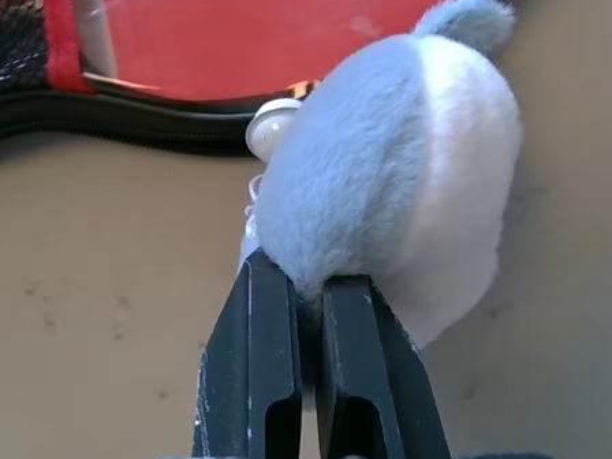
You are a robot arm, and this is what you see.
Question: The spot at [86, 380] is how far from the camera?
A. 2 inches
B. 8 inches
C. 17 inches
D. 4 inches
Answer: B

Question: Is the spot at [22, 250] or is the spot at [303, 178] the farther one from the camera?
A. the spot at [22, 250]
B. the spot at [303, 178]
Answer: A

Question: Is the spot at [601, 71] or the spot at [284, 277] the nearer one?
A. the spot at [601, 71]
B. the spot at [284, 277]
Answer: B

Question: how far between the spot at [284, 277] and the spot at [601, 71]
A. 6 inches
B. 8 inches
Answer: A

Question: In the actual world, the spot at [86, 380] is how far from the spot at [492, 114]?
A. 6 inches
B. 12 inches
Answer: A

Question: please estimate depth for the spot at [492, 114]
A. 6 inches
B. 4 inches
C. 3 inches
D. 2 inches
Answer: B

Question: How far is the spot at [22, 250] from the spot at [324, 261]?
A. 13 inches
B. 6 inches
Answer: B

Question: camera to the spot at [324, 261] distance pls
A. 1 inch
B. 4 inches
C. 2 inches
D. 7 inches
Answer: B

